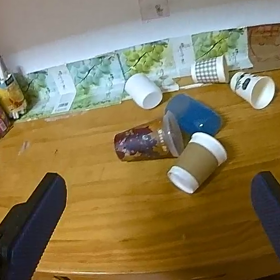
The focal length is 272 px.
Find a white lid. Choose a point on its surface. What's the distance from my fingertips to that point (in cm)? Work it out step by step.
Where the fingertips would meet: at (162, 176), depth ≈ 12.9 cm
White lid: at (186, 180), depth ≈ 39.7 cm
Forward = object depth - fingertip depth = 39.7 - 12.9 = 26.8 cm
Right of the fingertips ≈ 4.0 cm
Down from the fingertips ≈ 8.2 cm
Distance = √(forward² + right² + down²) = √(26.8² + 4.0² + 8.2²) = 28.3 cm
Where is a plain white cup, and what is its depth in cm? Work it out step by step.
Pixel: (143, 90)
Edge pixels: (133, 100), (153, 81)
Span in the image = √((153 - 133)² + (100 - 81)²) = 28 px
True span ≈ 6.6 cm
Depth = focal length · true span / span in the image = 272 · 6.6 / 28 = 64.1 cm
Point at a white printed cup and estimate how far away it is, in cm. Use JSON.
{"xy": [253, 88], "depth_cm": 54.0}
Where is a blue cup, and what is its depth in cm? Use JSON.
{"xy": [195, 117], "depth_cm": 51.4}
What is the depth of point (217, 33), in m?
0.708
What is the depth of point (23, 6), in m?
0.647
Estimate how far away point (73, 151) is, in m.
0.575
